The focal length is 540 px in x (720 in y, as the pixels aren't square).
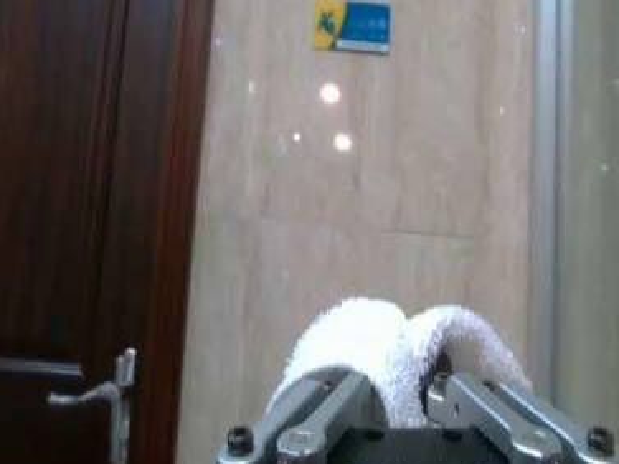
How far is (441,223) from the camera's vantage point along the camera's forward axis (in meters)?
0.771

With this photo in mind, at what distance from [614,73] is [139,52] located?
0.763 metres

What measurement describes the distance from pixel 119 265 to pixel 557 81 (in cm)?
71.5

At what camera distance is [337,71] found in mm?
808

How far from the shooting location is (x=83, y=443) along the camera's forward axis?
899 mm

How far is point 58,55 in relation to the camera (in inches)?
37.59

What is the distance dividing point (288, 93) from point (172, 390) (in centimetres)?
35.7

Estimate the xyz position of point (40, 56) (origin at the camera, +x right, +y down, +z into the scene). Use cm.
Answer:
(-45.2, -22.5, 95.9)

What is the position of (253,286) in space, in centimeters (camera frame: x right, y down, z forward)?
(-7.8, 5.7, 79.4)

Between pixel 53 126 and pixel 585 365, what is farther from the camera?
pixel 53 126

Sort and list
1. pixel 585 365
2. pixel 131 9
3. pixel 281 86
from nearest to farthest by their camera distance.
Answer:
pixel 585 365
pixel 281 86
pixel 131 9

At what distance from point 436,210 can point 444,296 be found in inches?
3.71

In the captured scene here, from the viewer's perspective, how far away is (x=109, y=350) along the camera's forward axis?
2.968 ft

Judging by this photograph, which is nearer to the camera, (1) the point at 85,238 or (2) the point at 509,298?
(2) the point at 509,298

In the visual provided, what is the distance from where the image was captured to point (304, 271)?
0.787 metres

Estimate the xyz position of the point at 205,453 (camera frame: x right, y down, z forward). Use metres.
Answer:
(-0.141, 0.229, 0.783)

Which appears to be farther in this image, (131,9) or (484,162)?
(131,9)

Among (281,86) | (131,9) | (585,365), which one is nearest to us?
(585,365)

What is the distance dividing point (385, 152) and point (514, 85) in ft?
0.694

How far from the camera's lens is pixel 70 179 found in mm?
938

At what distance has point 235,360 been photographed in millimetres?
788

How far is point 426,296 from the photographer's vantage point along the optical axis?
0.765 meters

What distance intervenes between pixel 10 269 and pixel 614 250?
37.02 inches
